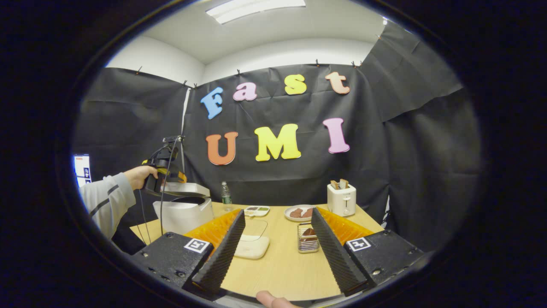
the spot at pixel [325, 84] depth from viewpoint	102.6 cm.
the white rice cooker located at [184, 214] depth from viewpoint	38.9 cm.
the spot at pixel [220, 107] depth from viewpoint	113.8 cm.
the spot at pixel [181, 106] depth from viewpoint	112.1 cm.
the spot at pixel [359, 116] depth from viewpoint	93.0 cm.
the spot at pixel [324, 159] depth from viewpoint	98.0 cm.
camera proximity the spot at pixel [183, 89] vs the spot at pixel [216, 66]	The spot at pixel [183, 89].
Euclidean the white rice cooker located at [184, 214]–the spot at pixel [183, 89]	150.3 cm.
